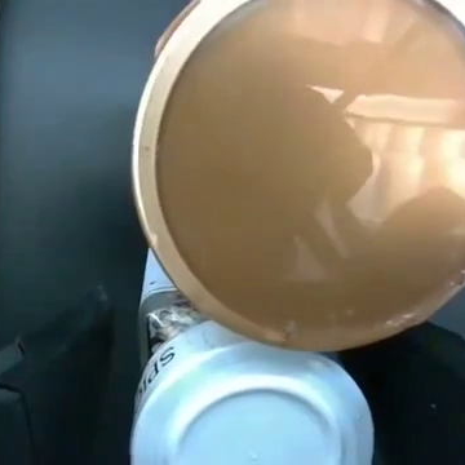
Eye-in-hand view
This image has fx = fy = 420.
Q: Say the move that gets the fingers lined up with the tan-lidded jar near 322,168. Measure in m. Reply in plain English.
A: Depth aside, aligning with the tan-lidded jar near 322,168 needs a move of 0.011m right and 0.043m up.
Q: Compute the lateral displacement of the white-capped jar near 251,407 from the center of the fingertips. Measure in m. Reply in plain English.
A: The arm's lateral step to align the jaws with the white-capped jar near 251,407 is 0.002m right.
